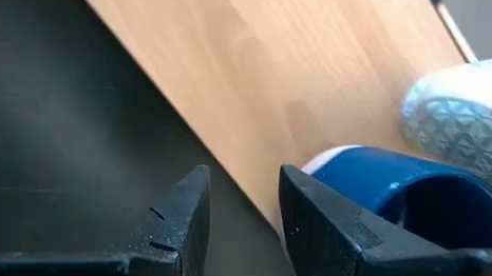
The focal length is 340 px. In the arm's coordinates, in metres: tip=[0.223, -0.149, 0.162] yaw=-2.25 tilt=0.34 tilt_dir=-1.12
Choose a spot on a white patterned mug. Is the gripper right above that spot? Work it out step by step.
White patterned mug: at (491, 122)
Going straight down, the gripper lands at: (209, 146)
Error right in the picture ≈ 0.138 m
Error up in the picture ≈ 0.019 m
Picture right, in the arm's axes = (cos(yaw), sin(yaw)) = (cos(-2.25), sin(-2.25)) = (-0.628, -0.778)
Picture up, in the arm's axes = (-sin(yaw), cos(yaw)) = (0.778, -0.628)
Move = error right * picture right + error up * picture up = 0.138 * (-0.628, -0.778) + 0.019 * (0.778, -0.628) = (-0.072, -0.119) m
New position = tip + move = (0.223, -0.149) + (-0.072, -0.119) = (0.151, -0.268) m
Distance to move = sqrt((-0.072)^2 + (-0.119)^2) = 0.139 m
Lined up (within 0.02 m)? 0.139 >= 0.02, so no
